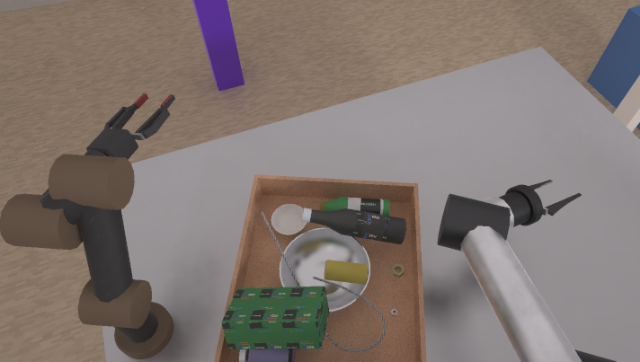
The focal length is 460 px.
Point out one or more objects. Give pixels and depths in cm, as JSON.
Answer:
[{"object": "cylinder", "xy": [345, 271], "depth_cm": 96.6}, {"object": "box", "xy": [277, 318], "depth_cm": 83.9}, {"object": "bowl", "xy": [313, 260], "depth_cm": 106.7}]

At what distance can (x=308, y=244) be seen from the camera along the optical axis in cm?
106.7

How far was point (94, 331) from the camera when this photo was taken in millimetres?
1798

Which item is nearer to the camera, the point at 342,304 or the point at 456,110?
the point at 342,304

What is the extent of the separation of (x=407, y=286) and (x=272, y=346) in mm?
338

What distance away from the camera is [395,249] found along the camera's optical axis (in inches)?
42.62

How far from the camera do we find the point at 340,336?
0.968m

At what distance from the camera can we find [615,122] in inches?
51.37

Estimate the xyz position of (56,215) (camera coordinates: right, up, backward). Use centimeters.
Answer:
(-40.2, -5.2, -72.2)

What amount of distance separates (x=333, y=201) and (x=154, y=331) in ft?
1.561

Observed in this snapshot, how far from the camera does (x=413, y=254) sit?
3.466 ft

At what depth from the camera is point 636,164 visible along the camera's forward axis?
1.212 m

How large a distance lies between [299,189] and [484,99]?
2.147 ft

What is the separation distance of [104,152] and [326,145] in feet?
1.986

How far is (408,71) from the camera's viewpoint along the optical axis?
2629 millimetres

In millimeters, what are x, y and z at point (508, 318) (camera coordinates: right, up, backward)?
(301, -219, -720)
